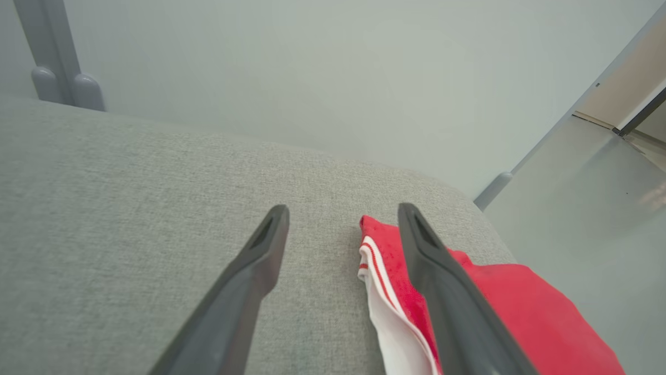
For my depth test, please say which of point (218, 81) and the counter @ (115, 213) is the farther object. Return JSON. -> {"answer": "point (218, 81)"}
